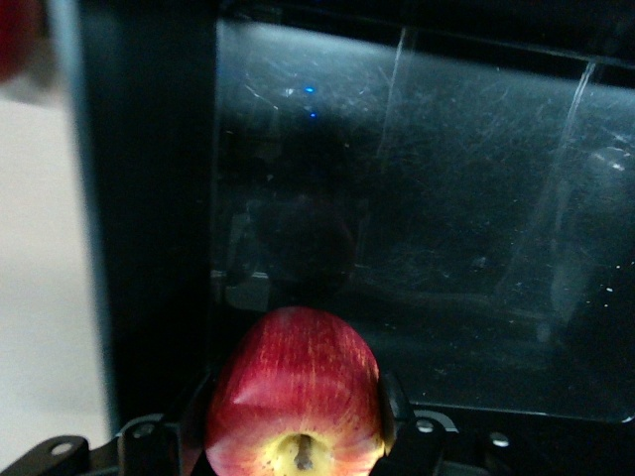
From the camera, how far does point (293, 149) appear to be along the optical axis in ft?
0.62

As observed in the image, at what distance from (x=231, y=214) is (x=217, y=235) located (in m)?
0.01

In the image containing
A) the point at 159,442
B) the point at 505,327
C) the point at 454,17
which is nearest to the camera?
the point at 159,442

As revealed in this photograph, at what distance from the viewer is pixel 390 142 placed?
18.8 cm

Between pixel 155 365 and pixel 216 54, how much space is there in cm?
13.7

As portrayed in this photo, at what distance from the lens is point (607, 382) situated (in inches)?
10.06

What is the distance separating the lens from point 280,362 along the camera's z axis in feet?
0.43

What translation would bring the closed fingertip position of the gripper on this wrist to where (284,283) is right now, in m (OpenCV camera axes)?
(-0.010, -0.039, 0.055)

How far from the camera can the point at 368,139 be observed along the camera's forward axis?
188 millimetres

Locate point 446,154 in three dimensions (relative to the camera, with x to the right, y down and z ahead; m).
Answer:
(0.063, -0.044, 0.191)

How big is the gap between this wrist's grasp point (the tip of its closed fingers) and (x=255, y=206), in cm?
9.2

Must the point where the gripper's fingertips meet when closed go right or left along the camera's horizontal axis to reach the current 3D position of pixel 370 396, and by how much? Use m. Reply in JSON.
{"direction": "right", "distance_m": 0.028}

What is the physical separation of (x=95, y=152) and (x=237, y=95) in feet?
0.31

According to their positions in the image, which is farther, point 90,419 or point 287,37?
point 90,419

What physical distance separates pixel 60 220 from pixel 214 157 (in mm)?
94

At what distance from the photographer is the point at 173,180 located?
0.15 meters

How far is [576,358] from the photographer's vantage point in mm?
247

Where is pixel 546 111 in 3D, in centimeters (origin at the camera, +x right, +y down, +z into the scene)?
(10.8, -6.3, 18.3)

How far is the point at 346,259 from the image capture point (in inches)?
8.43

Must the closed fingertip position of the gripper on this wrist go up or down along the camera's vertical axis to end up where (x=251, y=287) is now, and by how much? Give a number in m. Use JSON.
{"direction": "up", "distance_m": 0.037}

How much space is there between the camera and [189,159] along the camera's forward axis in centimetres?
16.0

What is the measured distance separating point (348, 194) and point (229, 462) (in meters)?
0.13

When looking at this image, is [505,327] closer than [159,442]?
No

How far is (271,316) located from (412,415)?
0.222 feet

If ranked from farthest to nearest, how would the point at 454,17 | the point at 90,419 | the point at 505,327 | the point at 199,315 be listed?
the point at 90,419
the point at 505,327
the point at 199,315
the point at 454,17

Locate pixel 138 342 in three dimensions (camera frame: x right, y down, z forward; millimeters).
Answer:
(-67, 37, 140)
